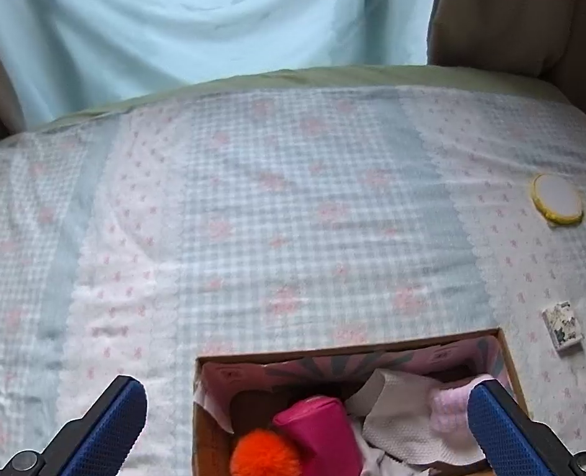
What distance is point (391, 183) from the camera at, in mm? approximately 604mm
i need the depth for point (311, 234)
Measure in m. approximately 0.553m
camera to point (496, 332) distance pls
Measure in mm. approximately 348mm
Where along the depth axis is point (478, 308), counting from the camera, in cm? approximately 47.1cm
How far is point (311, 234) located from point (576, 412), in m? approximately 0.456m
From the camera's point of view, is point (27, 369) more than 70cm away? no
